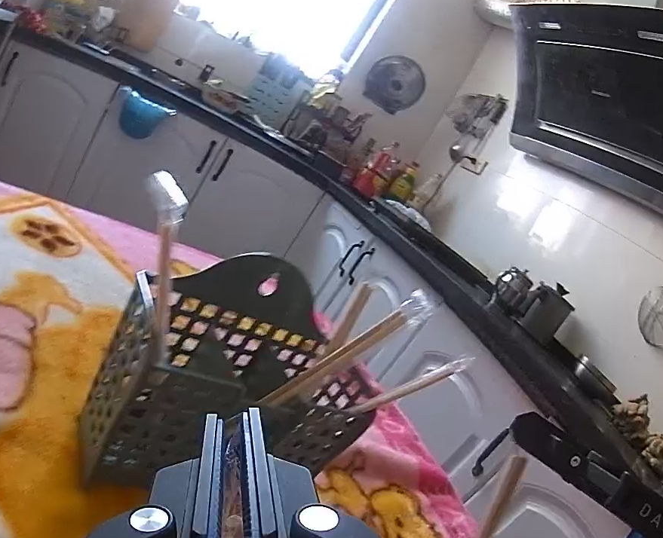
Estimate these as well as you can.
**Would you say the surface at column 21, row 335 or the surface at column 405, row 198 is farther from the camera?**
It would be the surface at column 405, row 198.

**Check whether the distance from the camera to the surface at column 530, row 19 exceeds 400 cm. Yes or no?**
no

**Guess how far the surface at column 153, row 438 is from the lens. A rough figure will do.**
It's 24 cm away.

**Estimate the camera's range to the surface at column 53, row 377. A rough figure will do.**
That's 29 cm.

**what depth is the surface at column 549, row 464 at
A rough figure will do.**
Depth: 21 cm.

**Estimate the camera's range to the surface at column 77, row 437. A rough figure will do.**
26 cm.

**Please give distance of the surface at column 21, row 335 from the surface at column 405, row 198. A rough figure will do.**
It's about 189 cm.

